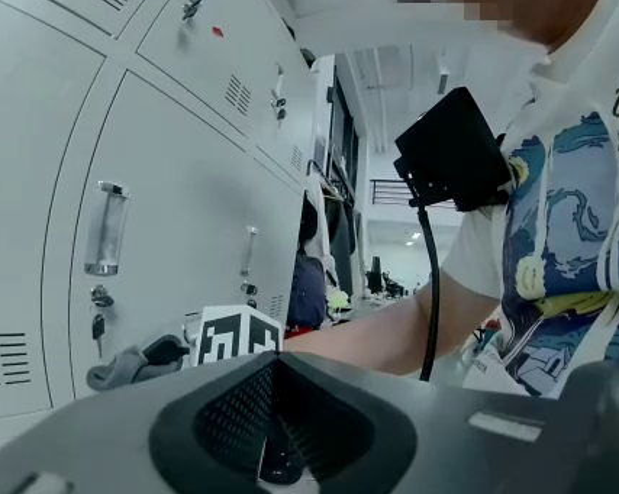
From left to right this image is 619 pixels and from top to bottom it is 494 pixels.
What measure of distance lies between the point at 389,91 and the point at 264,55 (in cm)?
456.7

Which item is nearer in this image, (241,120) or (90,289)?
(90,289)

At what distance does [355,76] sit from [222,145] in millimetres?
4108

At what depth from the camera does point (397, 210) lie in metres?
5.208

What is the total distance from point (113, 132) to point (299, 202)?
53.3cm

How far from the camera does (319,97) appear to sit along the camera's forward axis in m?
1.859

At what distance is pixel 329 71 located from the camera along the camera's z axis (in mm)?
2057

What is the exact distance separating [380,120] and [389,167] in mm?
1184

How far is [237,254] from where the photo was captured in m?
0.417

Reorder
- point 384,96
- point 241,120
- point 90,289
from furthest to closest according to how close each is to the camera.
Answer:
point 384,96, point 241,120, point 90,289

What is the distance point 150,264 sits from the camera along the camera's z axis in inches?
9.52

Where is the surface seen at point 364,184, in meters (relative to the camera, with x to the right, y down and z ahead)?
(1.312, -1.462, 5.059)

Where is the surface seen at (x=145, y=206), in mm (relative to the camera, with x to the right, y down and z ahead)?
(-205, -53, 228)

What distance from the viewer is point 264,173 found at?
476 millimetres

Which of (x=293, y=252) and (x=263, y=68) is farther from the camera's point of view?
(x=293, y=252)

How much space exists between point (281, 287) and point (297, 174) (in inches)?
13.42

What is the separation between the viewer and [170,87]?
0.744 ft

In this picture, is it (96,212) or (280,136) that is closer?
(96,212)

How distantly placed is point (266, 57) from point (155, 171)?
41.5 centimetres

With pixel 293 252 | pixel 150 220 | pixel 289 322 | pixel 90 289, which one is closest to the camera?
pixel 90 289

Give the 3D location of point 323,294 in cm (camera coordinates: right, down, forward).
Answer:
(7.7, 24.6, 111.8)

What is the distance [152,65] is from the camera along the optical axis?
0.635ft

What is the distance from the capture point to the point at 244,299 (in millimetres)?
453
